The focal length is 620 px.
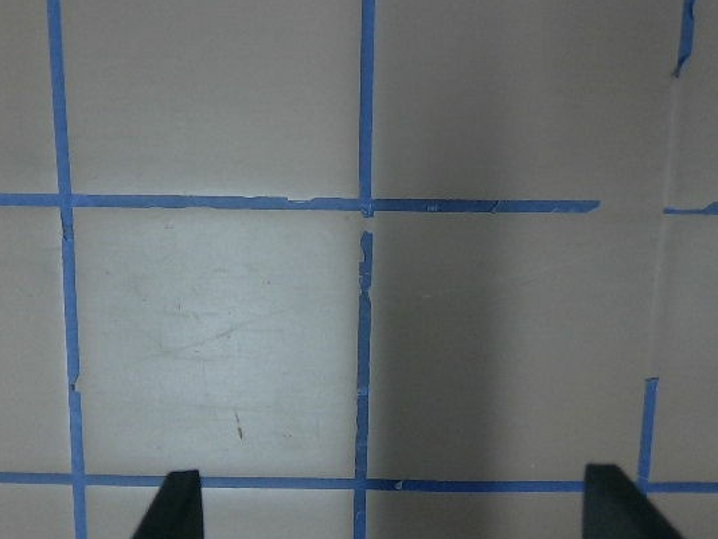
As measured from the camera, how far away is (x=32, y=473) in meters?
0.530

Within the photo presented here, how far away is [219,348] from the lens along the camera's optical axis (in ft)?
1.692

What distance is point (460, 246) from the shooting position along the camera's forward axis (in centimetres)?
50.6

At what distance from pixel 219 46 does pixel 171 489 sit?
0.409 metres

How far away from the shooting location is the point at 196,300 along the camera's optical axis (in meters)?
0.508

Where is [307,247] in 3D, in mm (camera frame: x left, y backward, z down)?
(42, -503, -17)

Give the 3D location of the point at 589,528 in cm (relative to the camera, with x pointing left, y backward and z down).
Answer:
(-5.2, -14.4, 5.9)

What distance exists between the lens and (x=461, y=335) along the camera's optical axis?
1.704 feet

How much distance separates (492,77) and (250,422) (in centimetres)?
34.3

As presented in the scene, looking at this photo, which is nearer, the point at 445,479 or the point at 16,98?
the point at 16,98

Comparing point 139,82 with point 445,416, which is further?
point 445,416

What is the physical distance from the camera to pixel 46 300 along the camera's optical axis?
50.4 cm

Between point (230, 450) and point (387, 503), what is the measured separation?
0.469ft

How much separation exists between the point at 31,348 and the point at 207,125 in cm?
23.7

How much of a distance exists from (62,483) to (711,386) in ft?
1.830

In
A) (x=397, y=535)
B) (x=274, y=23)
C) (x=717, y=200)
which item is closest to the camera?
(x=274, y=23)

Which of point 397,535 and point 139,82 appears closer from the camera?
point 139,82

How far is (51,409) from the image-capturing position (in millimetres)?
520

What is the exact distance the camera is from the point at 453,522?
1.800 feet

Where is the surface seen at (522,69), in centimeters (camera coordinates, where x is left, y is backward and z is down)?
(-12.6, -48.4, -15.5)

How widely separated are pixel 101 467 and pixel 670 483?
0.489 meters

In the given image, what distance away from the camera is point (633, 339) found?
1.721 feet

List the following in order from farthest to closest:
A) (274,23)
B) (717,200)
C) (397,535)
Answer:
(397,535) > (717,200) > (274,23)
